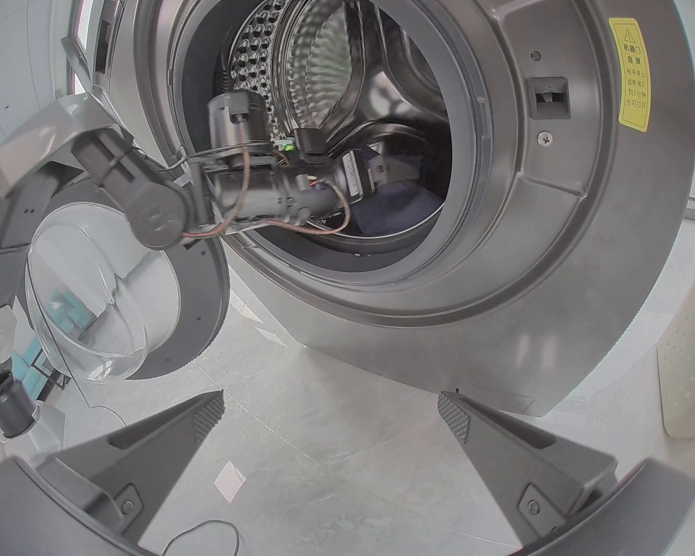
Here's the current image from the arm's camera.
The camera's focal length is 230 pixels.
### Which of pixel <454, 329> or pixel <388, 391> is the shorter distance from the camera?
Pixel <454, 329>.

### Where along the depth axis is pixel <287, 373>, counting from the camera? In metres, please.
0.584 metres.

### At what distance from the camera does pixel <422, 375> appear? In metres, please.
0.373 metres.

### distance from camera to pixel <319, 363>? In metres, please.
0.574 metres.

